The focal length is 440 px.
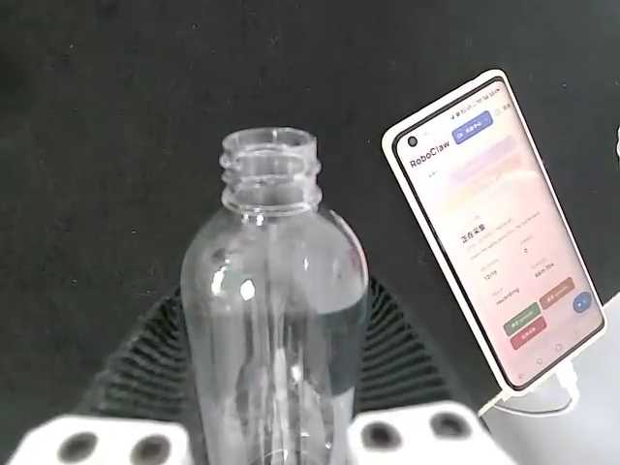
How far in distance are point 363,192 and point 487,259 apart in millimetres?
73

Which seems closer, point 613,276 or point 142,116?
point 142,116

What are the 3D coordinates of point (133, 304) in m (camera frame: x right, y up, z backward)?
(-0.074, -0.034, -0.191)

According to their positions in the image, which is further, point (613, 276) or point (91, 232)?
point (613, 276)

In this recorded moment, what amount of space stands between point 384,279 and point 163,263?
0.341 feet

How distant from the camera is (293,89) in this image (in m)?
0.199

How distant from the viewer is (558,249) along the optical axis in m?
0.231

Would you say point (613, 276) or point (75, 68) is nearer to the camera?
point (75, 68)

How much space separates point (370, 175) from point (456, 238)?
0.175ft

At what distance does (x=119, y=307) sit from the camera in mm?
190

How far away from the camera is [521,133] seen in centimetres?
22.1

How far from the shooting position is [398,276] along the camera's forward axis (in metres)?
0.217

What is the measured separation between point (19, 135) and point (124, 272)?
0.069 m

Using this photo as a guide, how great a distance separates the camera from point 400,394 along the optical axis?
0.089 m

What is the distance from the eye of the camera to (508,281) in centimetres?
22.5

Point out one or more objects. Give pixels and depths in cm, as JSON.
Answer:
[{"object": "lit phone", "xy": [494, 233], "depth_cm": 22.1}]

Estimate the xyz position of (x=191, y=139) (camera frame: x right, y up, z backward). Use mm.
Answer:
(-49, 38, -191)

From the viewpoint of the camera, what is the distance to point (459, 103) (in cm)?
21.2
